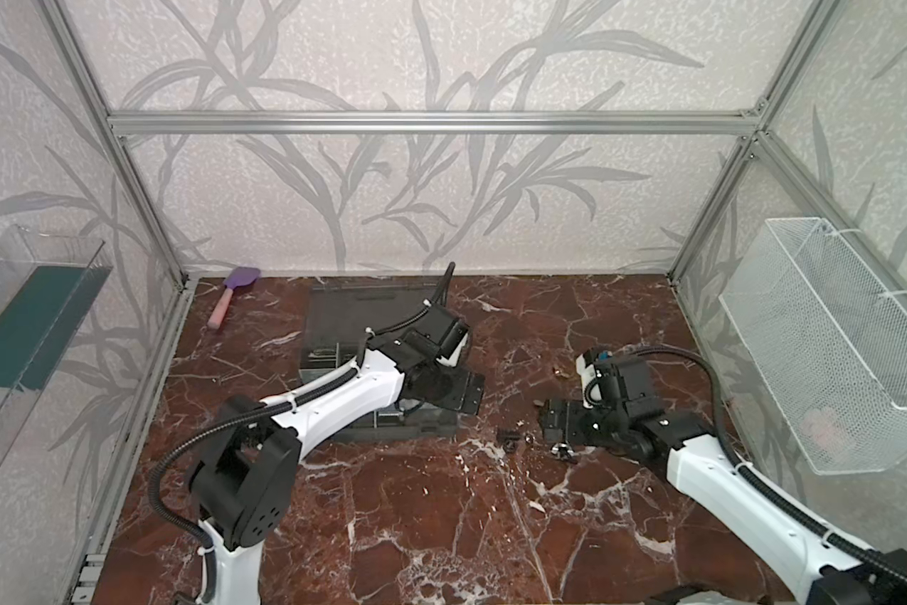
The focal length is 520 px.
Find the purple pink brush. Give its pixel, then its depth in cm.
(242, 275), 125.5 cm
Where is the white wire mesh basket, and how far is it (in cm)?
(843, 398), 78.7 cm
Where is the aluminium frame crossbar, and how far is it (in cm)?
(703, 124), 96.5 cm
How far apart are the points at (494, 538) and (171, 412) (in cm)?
64.3
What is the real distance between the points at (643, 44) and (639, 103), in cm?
10.9
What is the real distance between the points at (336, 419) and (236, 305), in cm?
70.6
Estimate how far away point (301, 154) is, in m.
1.037
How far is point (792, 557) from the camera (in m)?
0.454
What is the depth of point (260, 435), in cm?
53.8
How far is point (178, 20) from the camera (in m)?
0.847
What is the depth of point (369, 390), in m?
0.598
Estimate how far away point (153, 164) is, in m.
1.043
